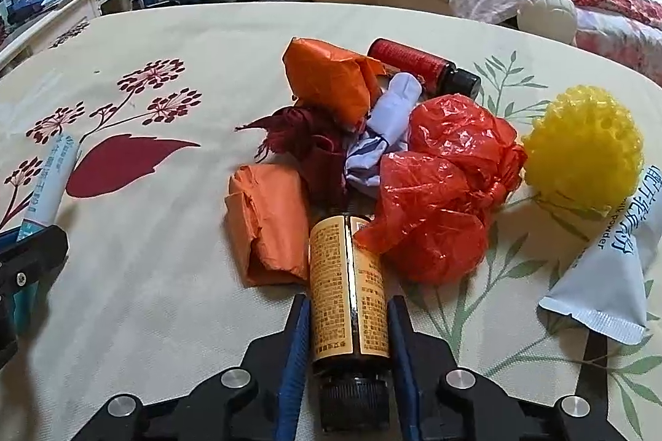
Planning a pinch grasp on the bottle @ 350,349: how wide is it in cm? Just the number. 2.1
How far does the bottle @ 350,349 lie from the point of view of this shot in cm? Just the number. 9.6
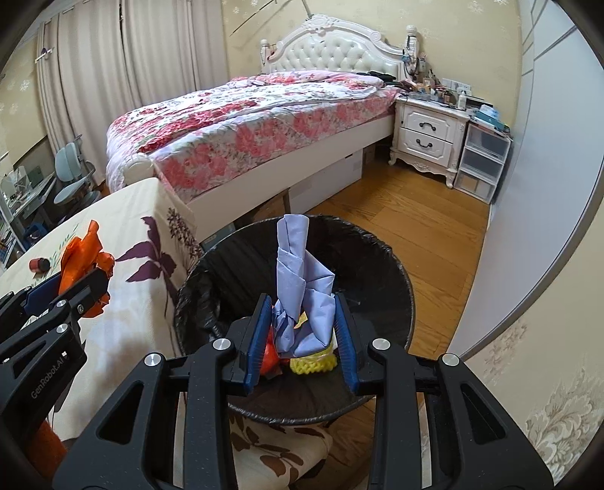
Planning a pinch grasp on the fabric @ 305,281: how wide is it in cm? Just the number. 2.9
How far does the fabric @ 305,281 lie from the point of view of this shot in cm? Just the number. 11.2
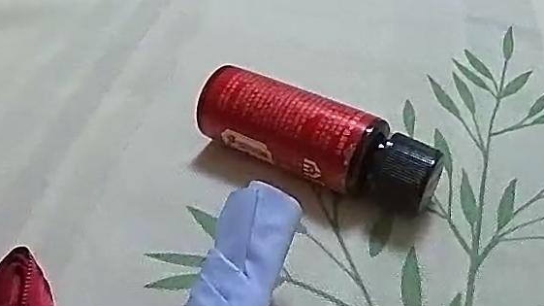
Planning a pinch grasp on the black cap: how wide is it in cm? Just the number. 1.9
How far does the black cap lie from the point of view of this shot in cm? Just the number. 15.2
